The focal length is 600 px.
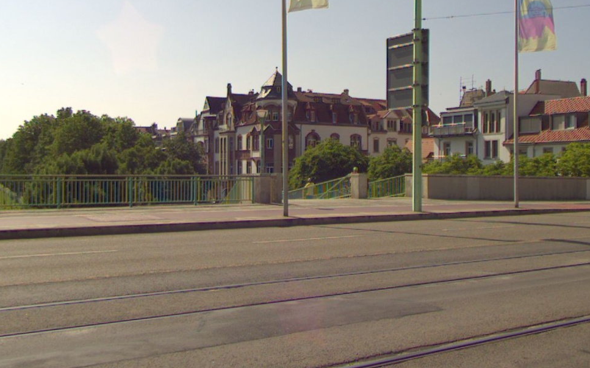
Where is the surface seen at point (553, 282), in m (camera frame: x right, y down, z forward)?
(3.17, 1.16, 7.83)

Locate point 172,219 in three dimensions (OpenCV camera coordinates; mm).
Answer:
(-3167, 889, 15295)

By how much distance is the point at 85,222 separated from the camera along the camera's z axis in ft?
45.8

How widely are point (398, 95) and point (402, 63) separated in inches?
43.1

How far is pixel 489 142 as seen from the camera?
64.3 meters

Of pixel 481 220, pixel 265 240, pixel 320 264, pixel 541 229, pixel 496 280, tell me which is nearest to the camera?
pixel 496 280

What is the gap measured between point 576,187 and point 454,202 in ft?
44.8

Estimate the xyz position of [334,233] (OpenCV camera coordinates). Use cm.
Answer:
(85, 108, 1374)

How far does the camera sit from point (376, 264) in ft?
29.2

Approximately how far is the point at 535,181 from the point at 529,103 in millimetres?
34955

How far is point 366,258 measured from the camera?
9.27 metres

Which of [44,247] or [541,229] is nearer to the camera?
[44,247]

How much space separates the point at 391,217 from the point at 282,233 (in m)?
6.28

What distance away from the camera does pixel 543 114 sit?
60.5 metres

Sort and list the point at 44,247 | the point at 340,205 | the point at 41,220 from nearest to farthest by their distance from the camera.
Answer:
the point at 44,247
the point at 41,220
the point at 340,205

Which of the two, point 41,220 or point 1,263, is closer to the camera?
point 1,263

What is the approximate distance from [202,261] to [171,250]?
1.56 meters

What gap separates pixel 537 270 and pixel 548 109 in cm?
5456

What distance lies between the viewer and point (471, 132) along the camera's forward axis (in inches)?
2611

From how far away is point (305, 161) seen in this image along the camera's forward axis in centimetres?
6918

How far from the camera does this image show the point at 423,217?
19.2 meters

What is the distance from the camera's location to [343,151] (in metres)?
69.4
